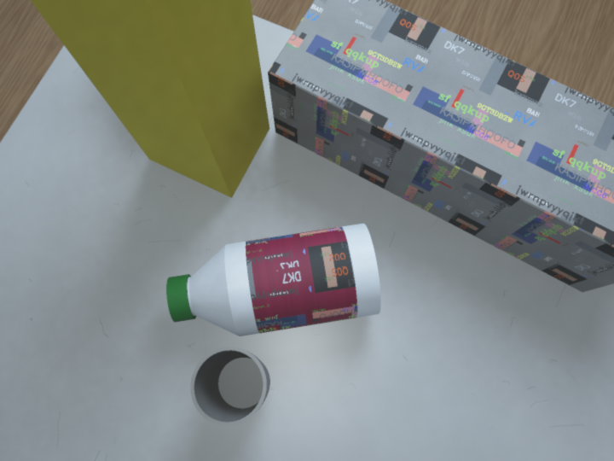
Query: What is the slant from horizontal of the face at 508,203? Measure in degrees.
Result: 90
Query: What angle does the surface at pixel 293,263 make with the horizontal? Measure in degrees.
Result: 10
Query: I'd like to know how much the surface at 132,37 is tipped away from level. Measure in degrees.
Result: 90
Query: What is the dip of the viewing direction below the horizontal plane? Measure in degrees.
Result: 75
